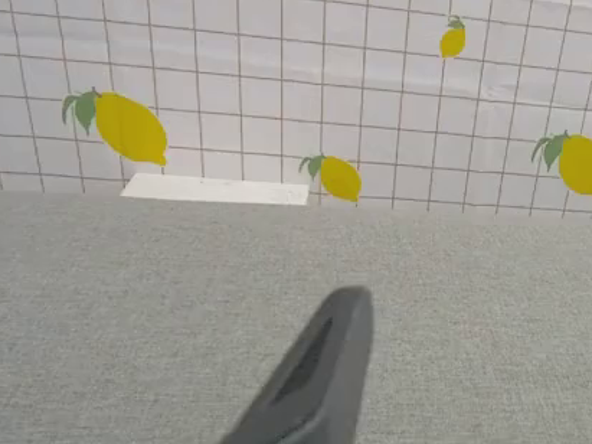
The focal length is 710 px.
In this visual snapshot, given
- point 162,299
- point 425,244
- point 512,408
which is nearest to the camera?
point 512,408

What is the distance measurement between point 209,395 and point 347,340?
195 mm

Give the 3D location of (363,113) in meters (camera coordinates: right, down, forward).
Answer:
(0.088, -0.141, 0.911)

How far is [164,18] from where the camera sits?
882mm

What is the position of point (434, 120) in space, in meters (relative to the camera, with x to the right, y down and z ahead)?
(0.178, -0.135, 0.904)

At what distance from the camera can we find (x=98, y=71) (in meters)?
0.92

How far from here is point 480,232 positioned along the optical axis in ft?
1.33

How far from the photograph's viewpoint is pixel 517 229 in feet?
1.35

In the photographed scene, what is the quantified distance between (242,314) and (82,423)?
8.1 centimetres

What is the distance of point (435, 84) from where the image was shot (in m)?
0.88

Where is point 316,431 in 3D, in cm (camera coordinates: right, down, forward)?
(0.2, 2.4, 8.1)

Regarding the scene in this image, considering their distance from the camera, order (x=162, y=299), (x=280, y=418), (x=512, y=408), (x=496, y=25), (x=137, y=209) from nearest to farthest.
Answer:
(x=280, y=418)
(x=512, y=408)
(x=162, y=299)
(x=137, y=209)
(x=496, y=25)

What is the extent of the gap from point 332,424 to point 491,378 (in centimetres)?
21.3

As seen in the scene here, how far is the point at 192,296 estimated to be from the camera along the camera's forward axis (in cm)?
34.2

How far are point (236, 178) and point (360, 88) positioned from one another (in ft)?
0.67

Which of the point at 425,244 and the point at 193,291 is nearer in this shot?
the point at 193,291

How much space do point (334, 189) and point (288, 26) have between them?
0.714 ft

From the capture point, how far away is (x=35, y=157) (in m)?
0.99

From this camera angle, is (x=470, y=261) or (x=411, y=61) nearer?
(x=470, y=261)

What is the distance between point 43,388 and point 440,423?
0.15m

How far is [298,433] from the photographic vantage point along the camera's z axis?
8.0 cm

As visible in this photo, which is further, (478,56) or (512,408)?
(478,56)

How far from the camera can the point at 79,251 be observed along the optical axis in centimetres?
38.5
